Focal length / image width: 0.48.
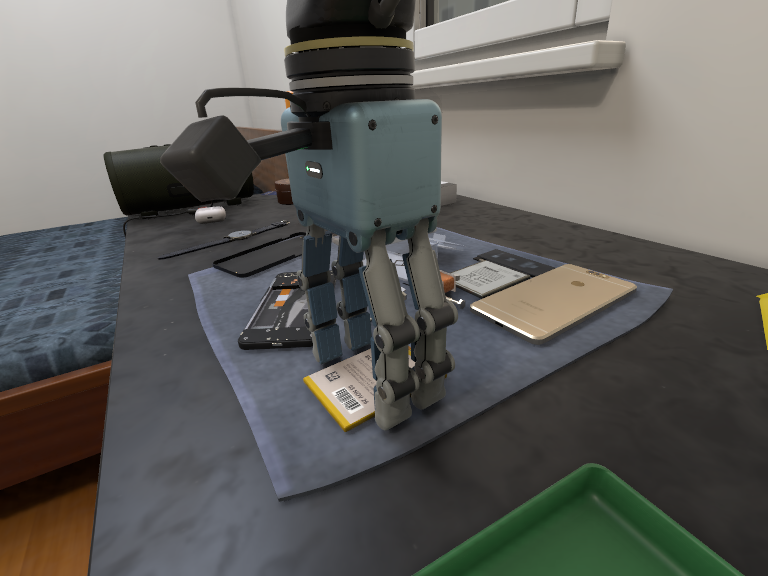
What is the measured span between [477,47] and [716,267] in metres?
0.625

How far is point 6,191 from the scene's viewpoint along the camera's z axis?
1.828 meters

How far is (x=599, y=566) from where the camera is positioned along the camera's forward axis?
0.529ft

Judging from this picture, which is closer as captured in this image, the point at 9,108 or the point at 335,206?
the point at 335,206

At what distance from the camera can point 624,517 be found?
17.6 centimetres

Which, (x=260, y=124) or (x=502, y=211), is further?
(x=260, y=124)

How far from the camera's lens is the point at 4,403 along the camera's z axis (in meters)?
0.839

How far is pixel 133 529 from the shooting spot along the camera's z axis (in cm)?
18.9

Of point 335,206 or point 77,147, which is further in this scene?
point 77,147

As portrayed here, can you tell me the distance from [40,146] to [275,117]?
1.122 meters

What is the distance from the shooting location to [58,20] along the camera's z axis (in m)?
1.719

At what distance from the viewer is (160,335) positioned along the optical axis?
0.356 meters

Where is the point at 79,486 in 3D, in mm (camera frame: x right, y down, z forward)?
(-862, 562, 1091)

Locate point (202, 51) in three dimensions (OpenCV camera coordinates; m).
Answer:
(-0.950, -1.238, 2.017)

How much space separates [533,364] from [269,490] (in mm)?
196

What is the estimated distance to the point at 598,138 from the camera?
0.557m

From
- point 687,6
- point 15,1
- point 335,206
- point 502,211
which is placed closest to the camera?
point 335,206

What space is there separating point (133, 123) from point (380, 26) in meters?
2.344

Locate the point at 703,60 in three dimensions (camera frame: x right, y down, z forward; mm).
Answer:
(360, -256, 434)

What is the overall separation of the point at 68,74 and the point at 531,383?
243.5cm

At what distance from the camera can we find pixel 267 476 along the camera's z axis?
0.213 meters

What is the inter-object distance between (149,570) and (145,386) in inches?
5.85

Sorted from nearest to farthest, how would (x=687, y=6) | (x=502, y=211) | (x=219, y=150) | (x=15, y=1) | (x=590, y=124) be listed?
(x=219, y=150) < (x=687, y=6) < (x=590, y=124) < (x=502, y=211) < (x=15, y=1)
